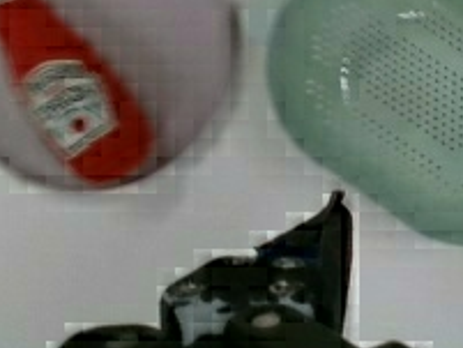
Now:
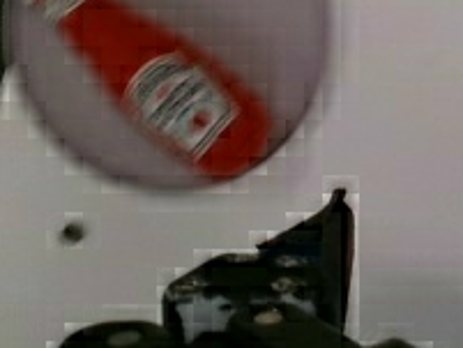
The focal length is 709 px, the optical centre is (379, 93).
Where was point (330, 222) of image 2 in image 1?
on the gripper
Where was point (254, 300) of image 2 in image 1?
on the gripper
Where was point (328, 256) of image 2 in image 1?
on the gripper
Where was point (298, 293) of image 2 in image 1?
on the gripper
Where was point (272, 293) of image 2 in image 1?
on the gripper
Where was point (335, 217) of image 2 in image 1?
on the gripper
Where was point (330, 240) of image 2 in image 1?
on the gripper
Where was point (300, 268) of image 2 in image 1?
on the gripper
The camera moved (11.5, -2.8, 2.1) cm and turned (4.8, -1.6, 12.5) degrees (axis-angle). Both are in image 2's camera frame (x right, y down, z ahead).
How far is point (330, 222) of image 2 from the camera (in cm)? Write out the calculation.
Same point in image 1: it moves with the camera, so can't triangulate
Depth ≈ 14.0 cm
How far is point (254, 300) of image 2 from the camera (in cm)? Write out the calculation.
Same point in image 1: it moves with the camera, so can't triangulate
Depth ≈ 10.7 cm
